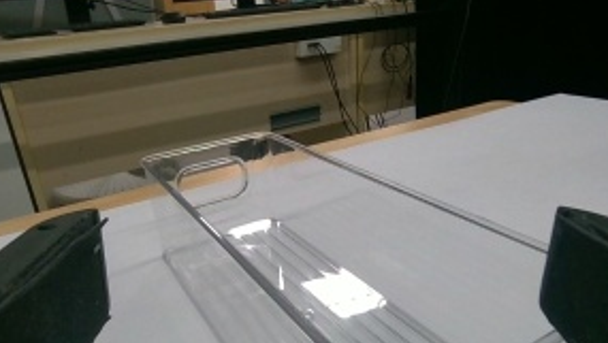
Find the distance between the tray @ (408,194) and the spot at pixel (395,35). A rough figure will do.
About 67 in

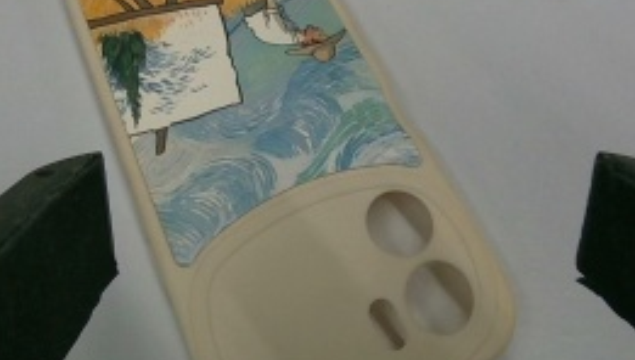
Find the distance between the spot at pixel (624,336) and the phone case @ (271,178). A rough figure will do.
About 4 in

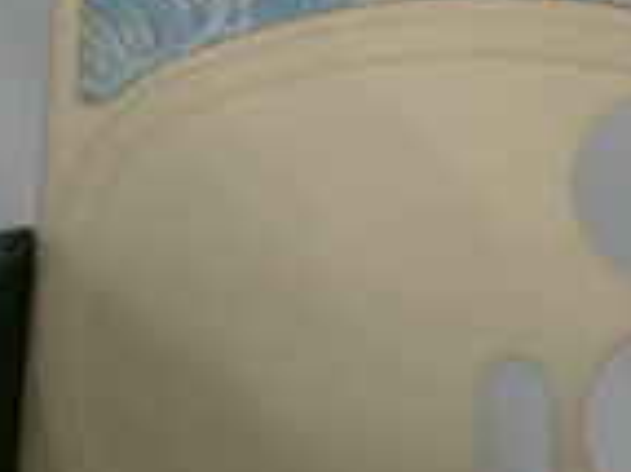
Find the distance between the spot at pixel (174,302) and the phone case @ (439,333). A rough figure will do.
About 1 in

